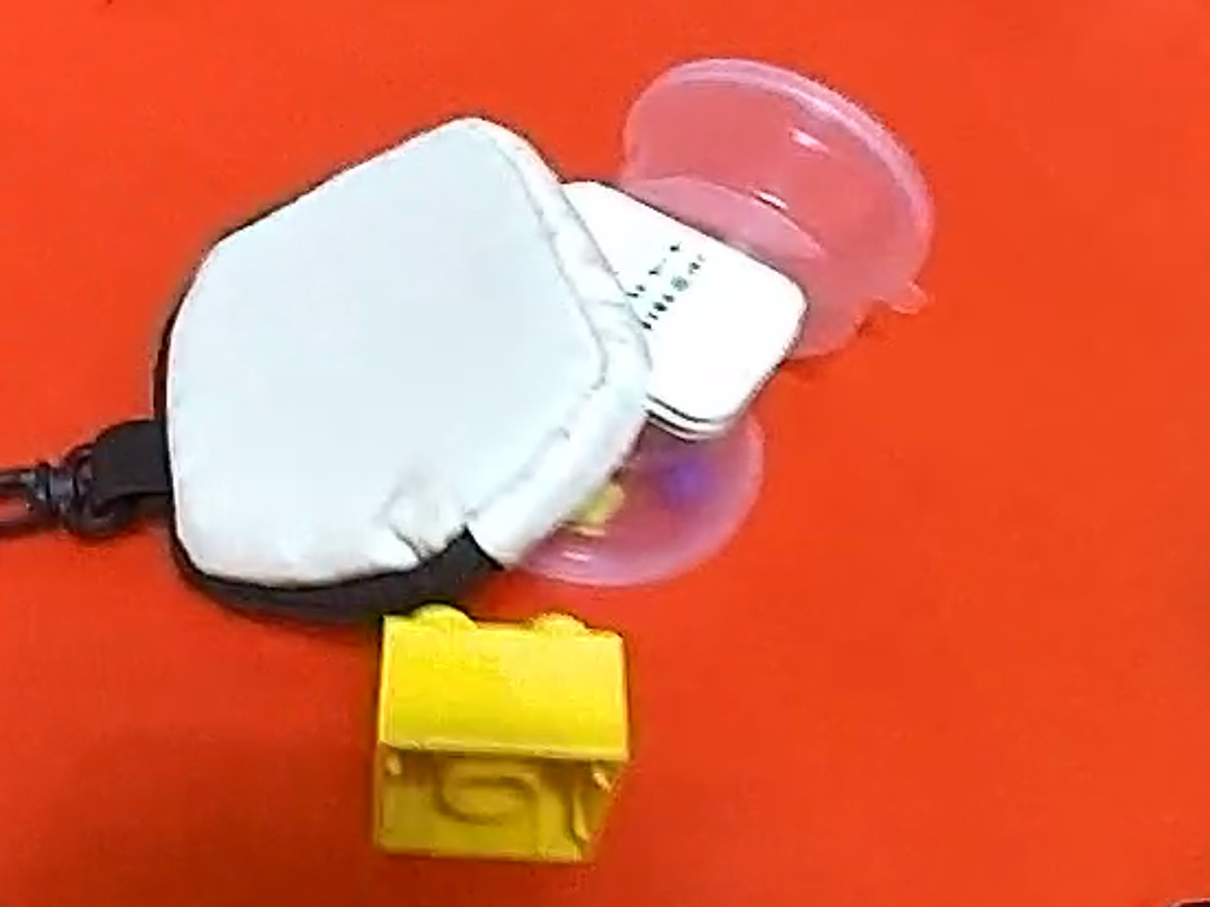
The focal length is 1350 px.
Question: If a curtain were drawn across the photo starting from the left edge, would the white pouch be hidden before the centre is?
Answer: yes

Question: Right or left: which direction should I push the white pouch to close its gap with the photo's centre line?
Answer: right

